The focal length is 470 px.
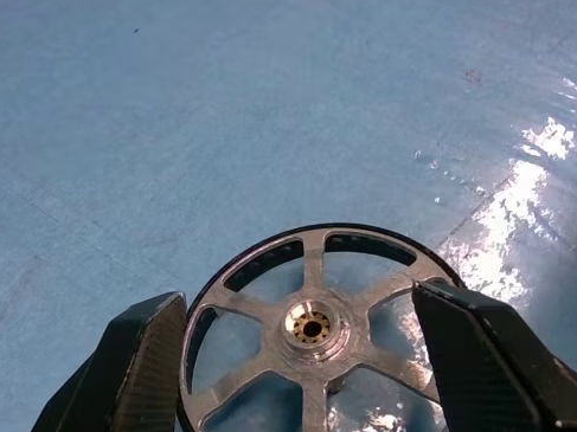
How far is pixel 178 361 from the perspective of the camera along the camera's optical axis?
9.9cm

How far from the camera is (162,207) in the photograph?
0.198 m

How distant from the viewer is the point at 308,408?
11.4cm

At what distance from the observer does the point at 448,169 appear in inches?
8.23

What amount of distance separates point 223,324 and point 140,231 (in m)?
0.058

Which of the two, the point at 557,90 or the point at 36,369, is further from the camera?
the point at 557,90

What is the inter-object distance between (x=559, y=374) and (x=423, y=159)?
0.153 metres

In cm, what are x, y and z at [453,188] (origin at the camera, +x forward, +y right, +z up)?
(20.2, 6.9, 1.1)

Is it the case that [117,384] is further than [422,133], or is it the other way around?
[422,133]

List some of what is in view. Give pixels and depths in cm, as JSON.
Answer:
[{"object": "spoked rotor", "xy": [315, 366], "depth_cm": 12.1}]

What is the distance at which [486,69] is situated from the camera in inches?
9.85

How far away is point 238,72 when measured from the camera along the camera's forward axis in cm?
25.4

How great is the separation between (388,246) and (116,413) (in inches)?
4.04

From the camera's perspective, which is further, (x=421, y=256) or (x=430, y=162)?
(x=430, y=162)

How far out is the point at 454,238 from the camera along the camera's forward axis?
0.611ft

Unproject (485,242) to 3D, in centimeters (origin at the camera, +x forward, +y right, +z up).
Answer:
(18.6, 7.6, -1.0)

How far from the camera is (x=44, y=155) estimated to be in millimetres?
219

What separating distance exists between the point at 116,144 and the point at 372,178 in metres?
0.122
